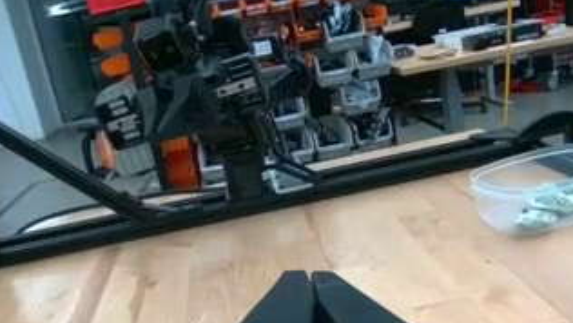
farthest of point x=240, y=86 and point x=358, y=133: point x=358, y=133
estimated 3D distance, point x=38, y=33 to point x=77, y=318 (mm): 4880
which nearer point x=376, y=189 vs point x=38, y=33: point x=376, y=189
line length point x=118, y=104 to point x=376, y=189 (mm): 341
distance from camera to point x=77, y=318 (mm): 553
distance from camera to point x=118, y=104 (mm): 618
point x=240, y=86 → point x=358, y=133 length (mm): 1783
